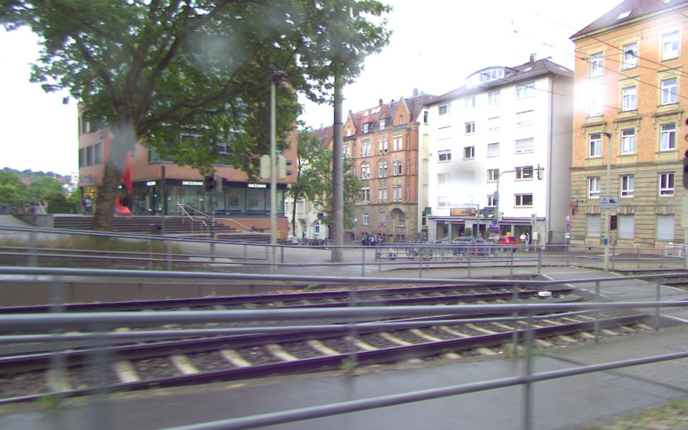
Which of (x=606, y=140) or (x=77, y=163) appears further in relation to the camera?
(x=77, y=163)

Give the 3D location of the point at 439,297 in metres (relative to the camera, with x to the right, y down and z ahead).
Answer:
(2.16, 1.80, 11.32)

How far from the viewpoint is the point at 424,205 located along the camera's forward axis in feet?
211

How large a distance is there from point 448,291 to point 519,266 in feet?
25.2

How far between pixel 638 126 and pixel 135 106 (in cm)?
4151

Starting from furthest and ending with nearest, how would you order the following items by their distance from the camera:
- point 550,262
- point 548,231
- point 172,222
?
point 548,231 → point 172,222 → point 550,262

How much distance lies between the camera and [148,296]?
30.9 ft

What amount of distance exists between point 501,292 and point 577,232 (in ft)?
129

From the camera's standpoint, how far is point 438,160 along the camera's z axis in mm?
63386

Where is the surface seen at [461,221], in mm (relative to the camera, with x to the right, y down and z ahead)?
(15843, 826, 67496)

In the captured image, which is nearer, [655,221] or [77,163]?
[655,221]

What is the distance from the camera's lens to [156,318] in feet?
26.4

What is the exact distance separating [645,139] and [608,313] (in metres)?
38.0

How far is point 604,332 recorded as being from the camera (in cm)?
738

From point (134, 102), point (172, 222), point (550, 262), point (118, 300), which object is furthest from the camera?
point (172, 222)

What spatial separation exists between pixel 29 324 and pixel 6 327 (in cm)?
26

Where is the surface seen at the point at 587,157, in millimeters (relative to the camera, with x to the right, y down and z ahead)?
(22757, -5162, 46502)

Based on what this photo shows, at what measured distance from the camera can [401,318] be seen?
340 inches

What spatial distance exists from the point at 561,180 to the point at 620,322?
4675cm

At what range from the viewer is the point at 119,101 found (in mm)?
17087

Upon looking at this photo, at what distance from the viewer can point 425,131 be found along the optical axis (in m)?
68.9

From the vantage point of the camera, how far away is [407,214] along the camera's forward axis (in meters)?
68.2

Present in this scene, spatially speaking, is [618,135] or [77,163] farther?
[77,163]
